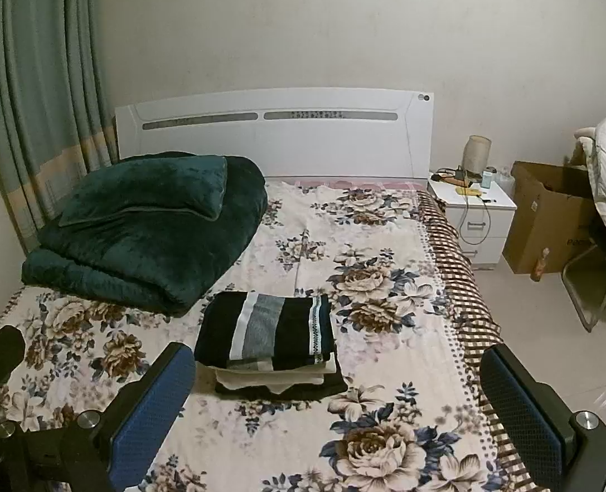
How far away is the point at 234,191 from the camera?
1.335m

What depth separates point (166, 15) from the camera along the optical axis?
4.497 ft

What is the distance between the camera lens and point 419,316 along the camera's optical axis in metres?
0.915

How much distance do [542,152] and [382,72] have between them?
111.3 centimetres

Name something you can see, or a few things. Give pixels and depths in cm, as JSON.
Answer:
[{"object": "nightstand", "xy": [473, 209], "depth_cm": 151.9}, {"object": "pillow", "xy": [158, 186], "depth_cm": 116.1}, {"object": "floral bed sheet", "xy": [384, 454], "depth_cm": 59.8}]

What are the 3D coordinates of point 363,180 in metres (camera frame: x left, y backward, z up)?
(-0.300, -1.681, 0.329)

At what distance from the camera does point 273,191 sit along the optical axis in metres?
1.592

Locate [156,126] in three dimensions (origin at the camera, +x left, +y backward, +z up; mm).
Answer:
(826, -1698, 654)

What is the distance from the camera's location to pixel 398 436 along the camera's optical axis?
628mm

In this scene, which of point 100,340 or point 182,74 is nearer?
point 100,340

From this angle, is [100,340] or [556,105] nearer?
[100,340]

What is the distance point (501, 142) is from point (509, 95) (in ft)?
0.961

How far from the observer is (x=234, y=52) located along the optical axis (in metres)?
1.494

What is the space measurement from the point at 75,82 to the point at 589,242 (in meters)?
2.979

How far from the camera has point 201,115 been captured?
166.1 centimetres

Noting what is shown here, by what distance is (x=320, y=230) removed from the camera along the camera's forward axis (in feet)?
4.307

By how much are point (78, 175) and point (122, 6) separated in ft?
3.097
